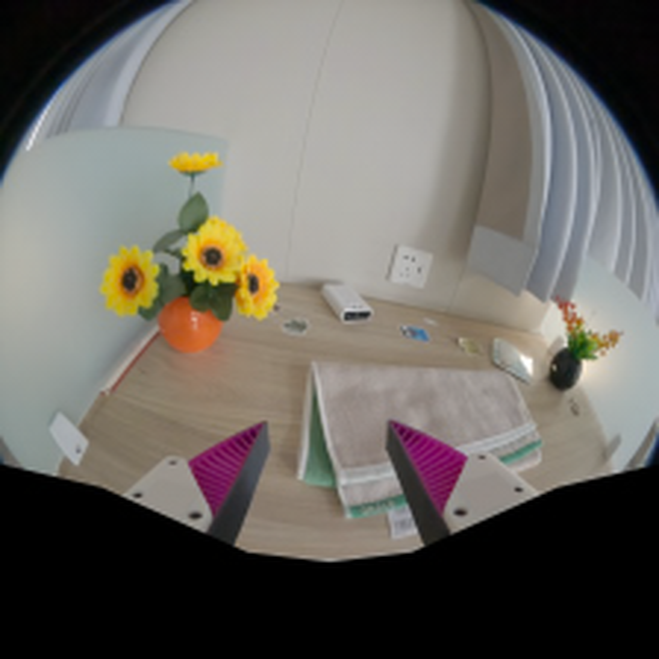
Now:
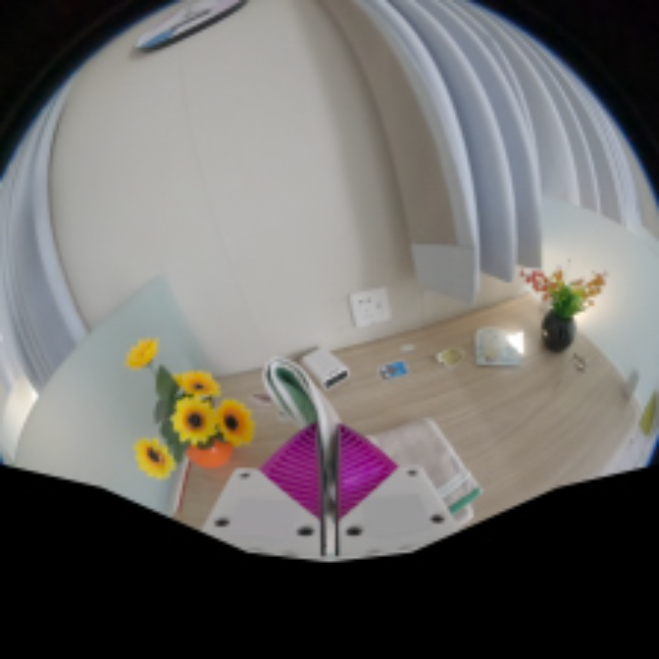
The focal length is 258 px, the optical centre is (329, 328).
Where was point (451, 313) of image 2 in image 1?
[474, 314]
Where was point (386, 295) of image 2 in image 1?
[430, 264]
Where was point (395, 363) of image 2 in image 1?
[417, 328]
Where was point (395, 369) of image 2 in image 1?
[416, 333]
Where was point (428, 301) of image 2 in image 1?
[461, 290]
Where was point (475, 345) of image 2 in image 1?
[492, 348]
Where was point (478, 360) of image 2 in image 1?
[494, 359]
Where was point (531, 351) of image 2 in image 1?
[537, 377]
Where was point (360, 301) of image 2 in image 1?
[405, 256]
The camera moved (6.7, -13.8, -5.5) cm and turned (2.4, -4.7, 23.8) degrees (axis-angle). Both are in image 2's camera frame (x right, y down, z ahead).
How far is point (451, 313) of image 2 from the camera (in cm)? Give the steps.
Match in image 1: (474, 314)
Lens distortion: too large to triangulate
Depth by eye ≈ 64.5 cm
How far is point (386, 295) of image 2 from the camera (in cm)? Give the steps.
Match in image 1: (430, 264)
Lens distortion: too large to triangulate
Depth by eye ≈ 59.5 cm
